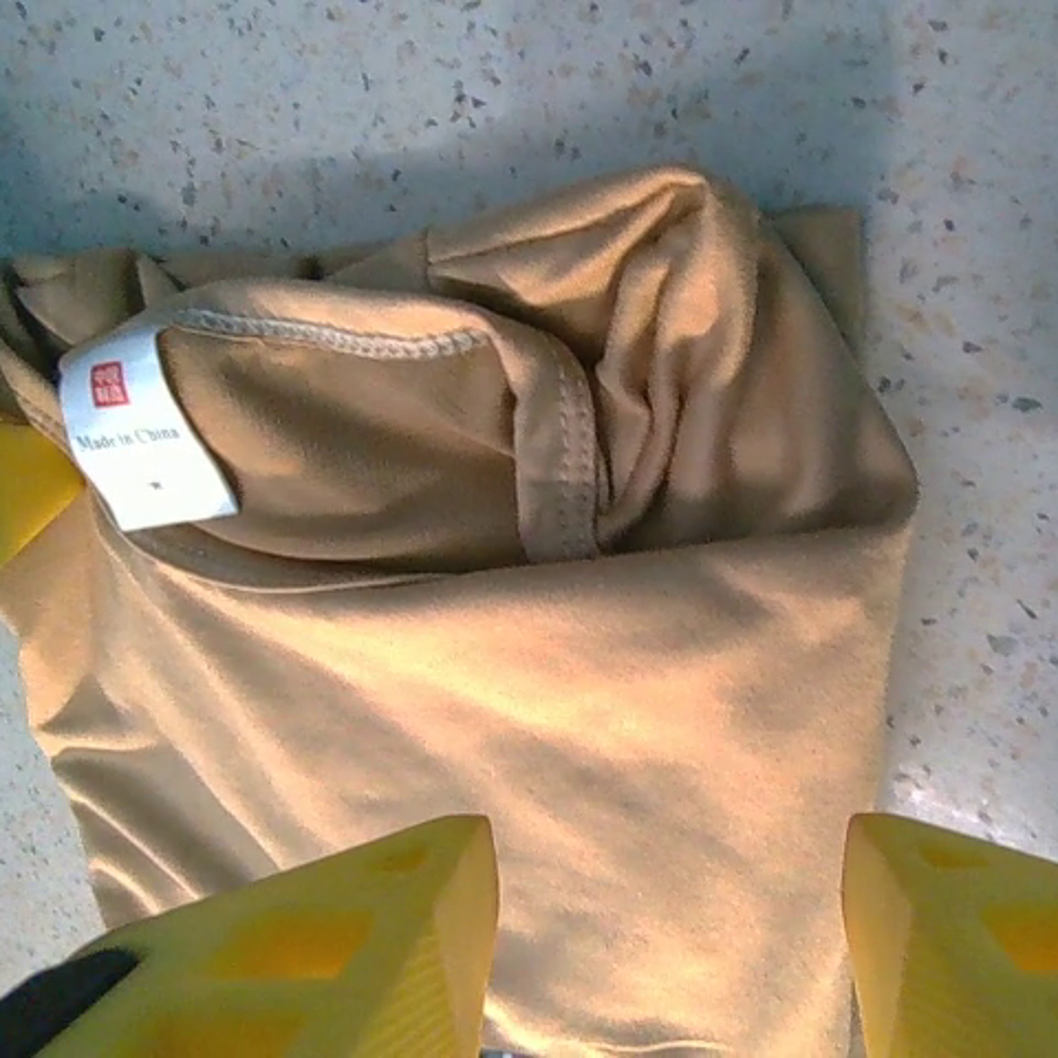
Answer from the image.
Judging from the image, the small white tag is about 3.4 cm long.
